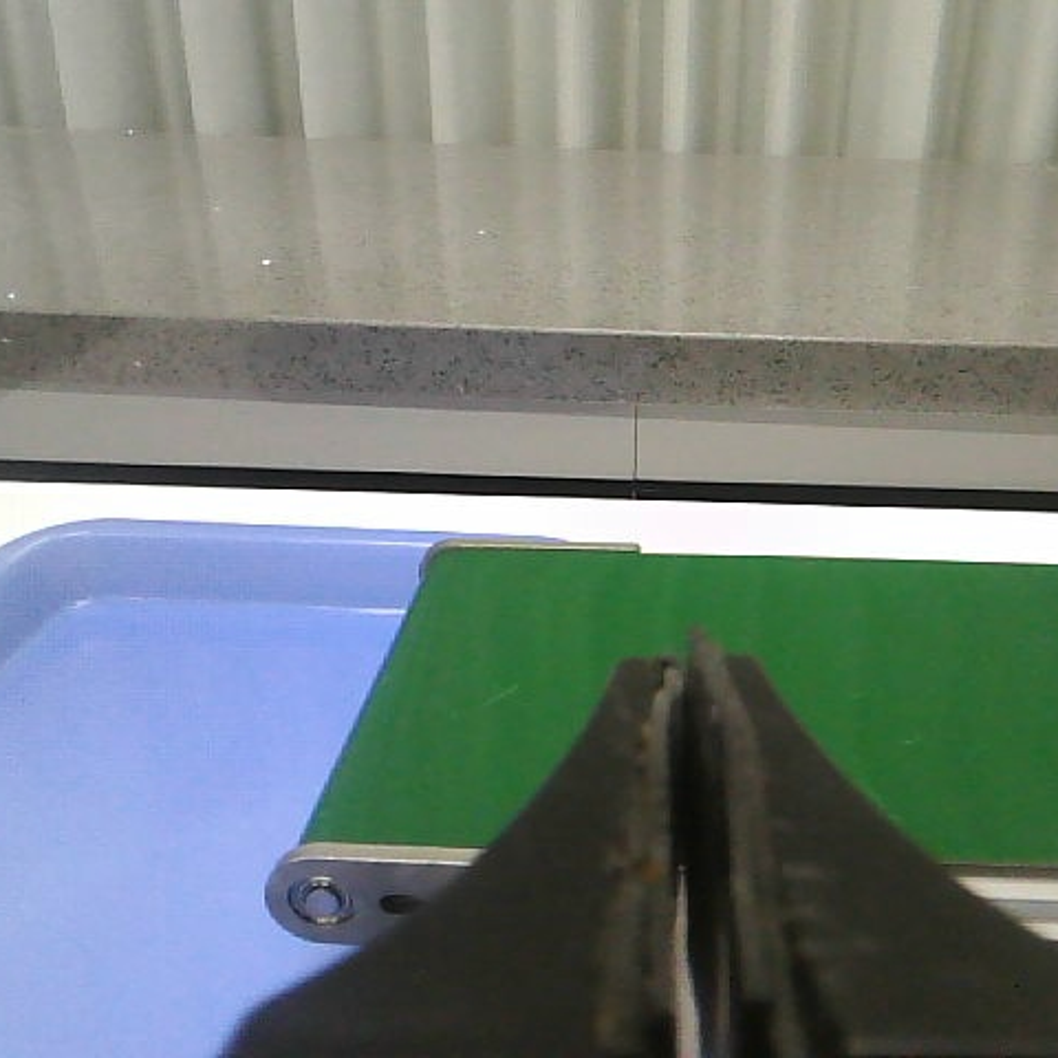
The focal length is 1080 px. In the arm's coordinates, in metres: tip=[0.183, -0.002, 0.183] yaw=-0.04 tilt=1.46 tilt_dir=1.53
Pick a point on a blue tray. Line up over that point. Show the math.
Blue tray: pixel (150, 752)
Spot straight below the gripper: below the picture
Offset right in the picture ≈ -0.179 m
Offset up in the picture ≈ 0.215 m
Picture right, in the arm's axes = (cos(yaw), sin(yaw)) = (cos(-0.04), sin(-0.04)) = (0.999, -0.040)
Picture up, in the arm's axes = (-sin(yaw), cos(yaw)) = (0.040, 0.999)
Move = offset right × picture right + offset up × picture up = -0.179 × (0.999, -0.040) + 0.215 × (0.040, 0.999) = (-0.170, 0.222) m
New position = tip + move = (0.183, -0.002) + (-0.170, 0.222) = (0.013, 0.220) m
Distance to move = √((-0.170)² + 0.222²) = 0.280 m
Lined up to begin with (within 0.02 m)? 0.280 ≥ 0.02, so no
